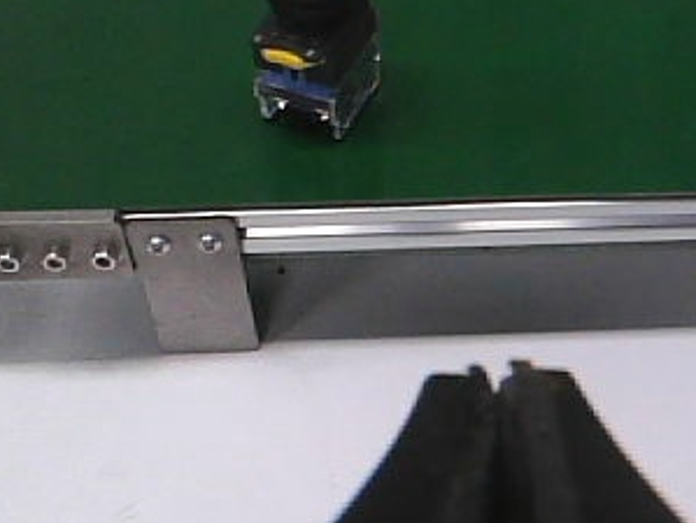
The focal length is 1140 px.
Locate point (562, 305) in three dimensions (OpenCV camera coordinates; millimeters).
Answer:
(78, 16, 412)

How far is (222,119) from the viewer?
1.264ft

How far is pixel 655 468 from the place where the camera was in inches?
14.46

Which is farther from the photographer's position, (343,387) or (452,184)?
(343,387)

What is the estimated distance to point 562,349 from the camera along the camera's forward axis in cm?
39.9

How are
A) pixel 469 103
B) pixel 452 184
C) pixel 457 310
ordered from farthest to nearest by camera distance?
pixel 457 310 > pixel 469 103 > pixel 452 184

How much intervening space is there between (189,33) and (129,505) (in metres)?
0.163

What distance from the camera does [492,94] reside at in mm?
385

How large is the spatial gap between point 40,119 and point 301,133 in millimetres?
86

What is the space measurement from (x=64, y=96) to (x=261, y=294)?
0.097m

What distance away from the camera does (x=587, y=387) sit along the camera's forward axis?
38.9cm

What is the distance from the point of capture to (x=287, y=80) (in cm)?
36.1

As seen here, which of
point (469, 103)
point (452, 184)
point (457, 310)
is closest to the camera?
point (452, 184)

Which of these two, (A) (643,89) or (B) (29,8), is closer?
(A) (643,89)

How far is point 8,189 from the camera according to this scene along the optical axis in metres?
0.370

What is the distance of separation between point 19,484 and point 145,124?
0.120 metres

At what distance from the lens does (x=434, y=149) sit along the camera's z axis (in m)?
0.370

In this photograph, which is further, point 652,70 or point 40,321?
point 40,321

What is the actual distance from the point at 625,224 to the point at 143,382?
0.172m

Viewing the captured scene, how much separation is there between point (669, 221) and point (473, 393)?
257 millimetres

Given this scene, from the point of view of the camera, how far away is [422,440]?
0.339ft

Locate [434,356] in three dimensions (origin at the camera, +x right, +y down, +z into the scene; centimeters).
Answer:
(3.0, 3.3, 40.1)

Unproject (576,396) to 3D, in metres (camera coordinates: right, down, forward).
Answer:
(0.022, 0.013, 0.110)
